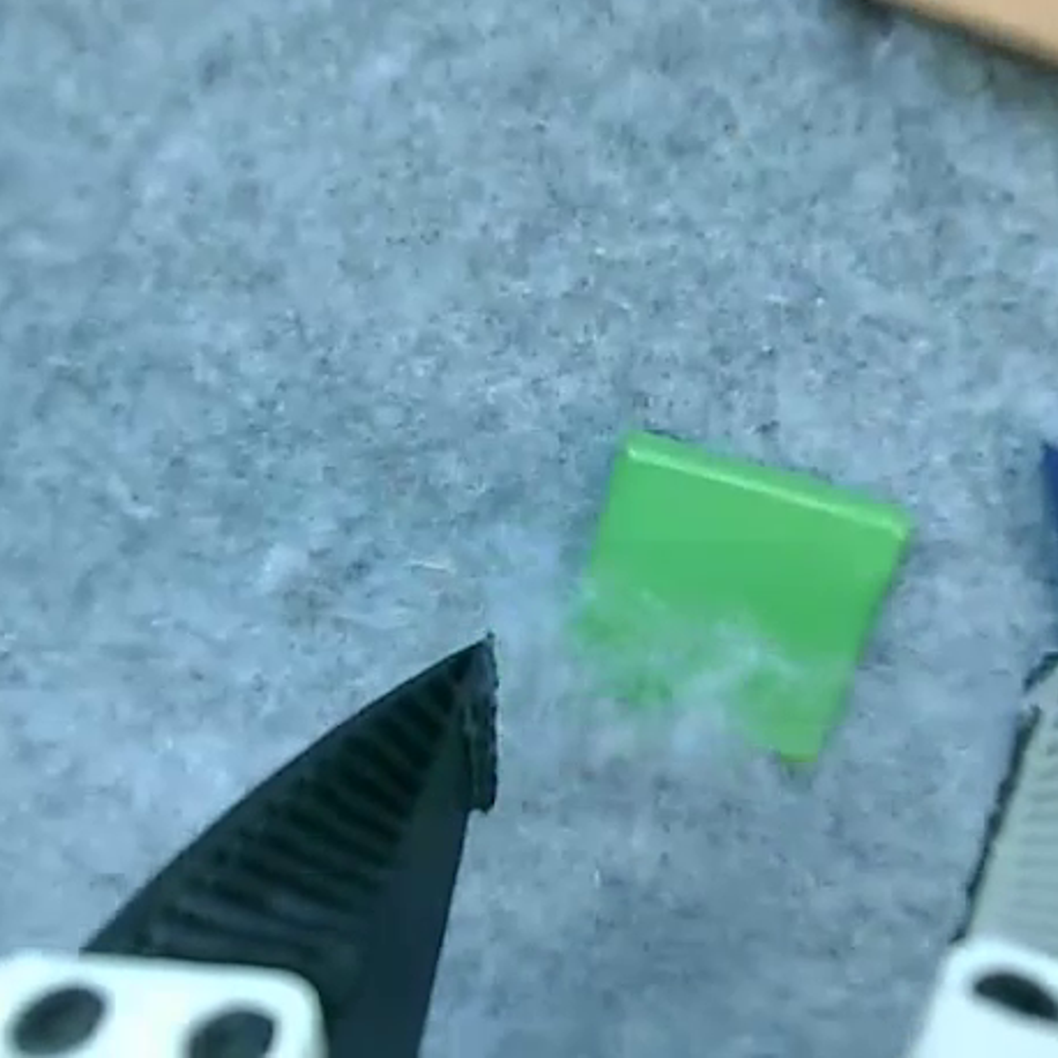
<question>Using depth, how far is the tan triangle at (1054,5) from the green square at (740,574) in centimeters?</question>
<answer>about 7 centimeters</answer>
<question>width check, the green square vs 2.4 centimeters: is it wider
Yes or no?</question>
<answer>yes</answer>
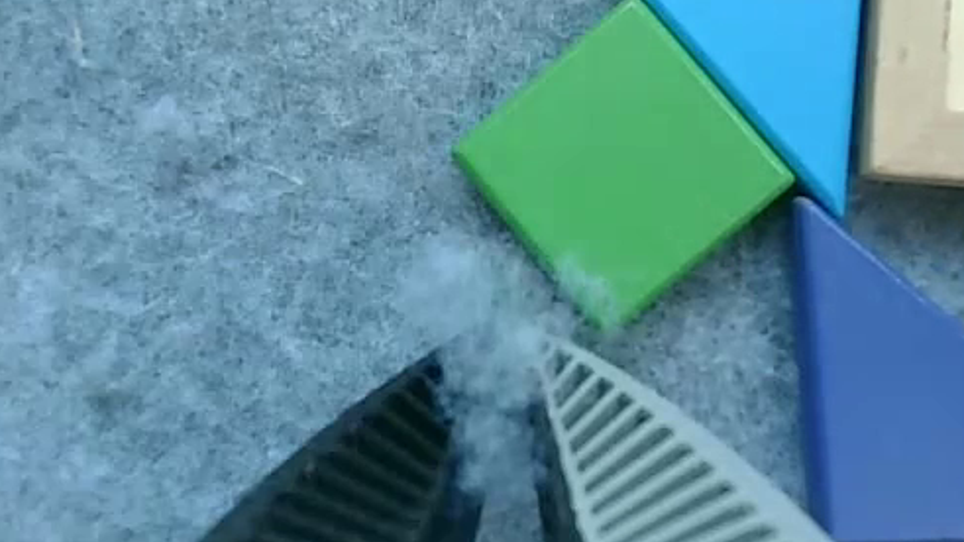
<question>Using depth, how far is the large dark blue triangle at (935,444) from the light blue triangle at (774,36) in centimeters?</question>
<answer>about 6 centimeters</answer>
